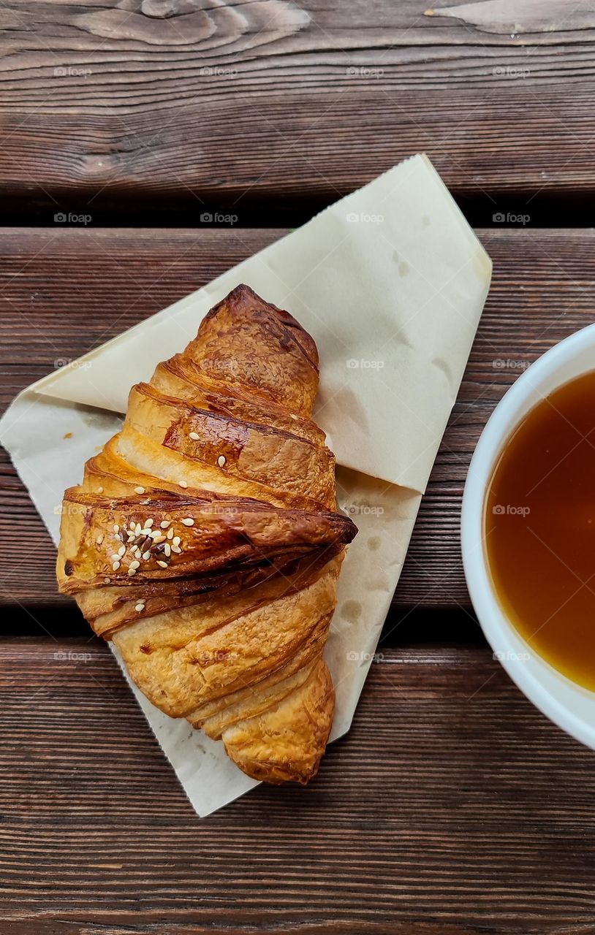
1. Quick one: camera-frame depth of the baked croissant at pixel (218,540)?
8.6 inches
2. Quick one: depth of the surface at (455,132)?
11.2 inches
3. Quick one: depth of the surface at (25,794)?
11.2 inches
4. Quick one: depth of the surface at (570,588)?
9.2 inches
